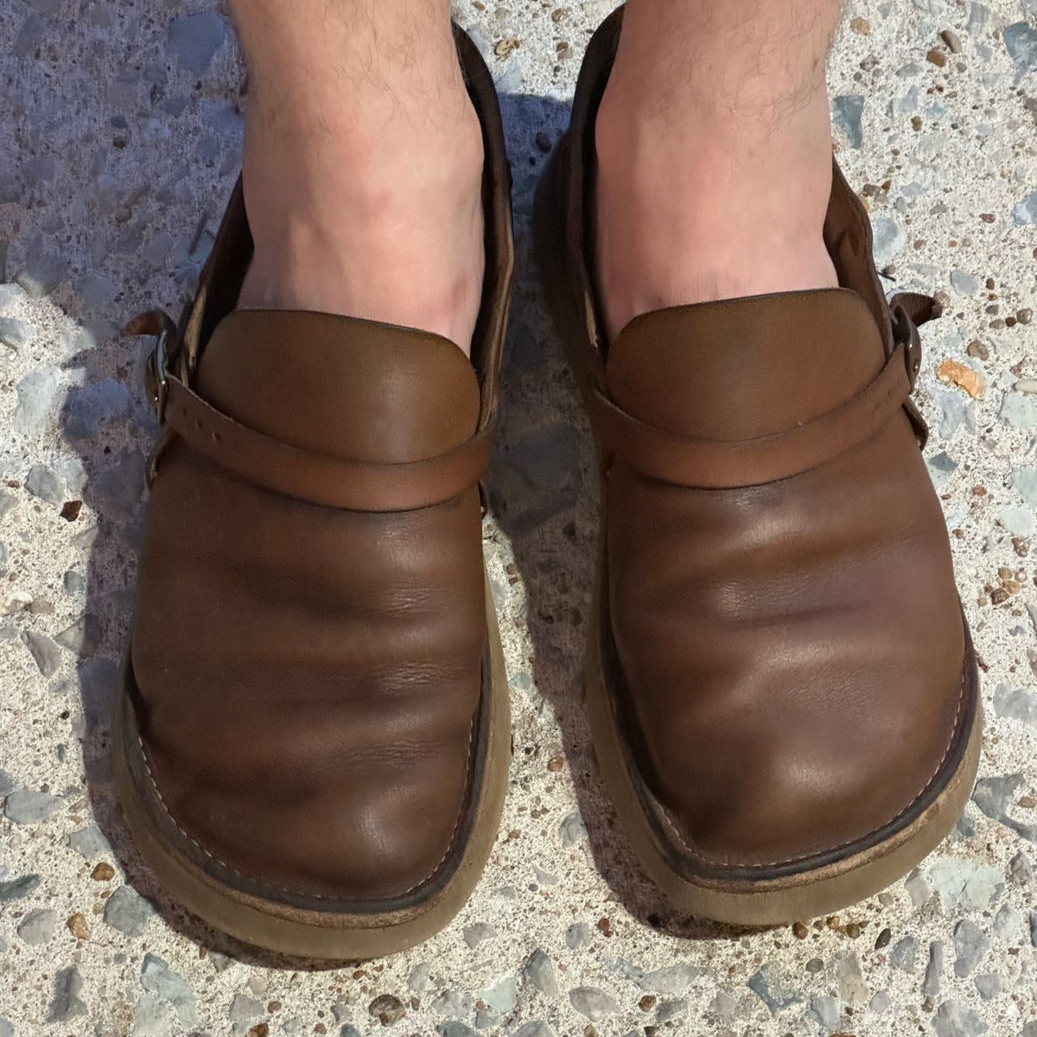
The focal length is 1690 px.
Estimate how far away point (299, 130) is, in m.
0.463
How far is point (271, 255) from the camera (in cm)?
49.1
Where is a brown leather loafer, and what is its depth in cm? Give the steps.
Pixel: (320, 612)
Edges: (301, 954), (462, 33)
Apparent span = sqrt((462 - 301)**2 + (954 - 33)**2) = 935 px
Physical span ~ 26.2 cm
Distance from the camera = focal length * physical span / apparent span = 1690 * 26.2 / 935 = 47.4 cm
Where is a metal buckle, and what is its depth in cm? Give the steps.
Pixel: (159, 375)
Edges: (159, 423), (164, 327)
Apparent span = sqrt((164 - 159)**2 + (423 - 327)**2) = 96 px
Physical span ~ 2.8 cm
Distance from the camera = focal length * physical span / apparent span = 1690 * 2.8 / 96 = 49.3 cm
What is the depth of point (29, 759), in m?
0.529
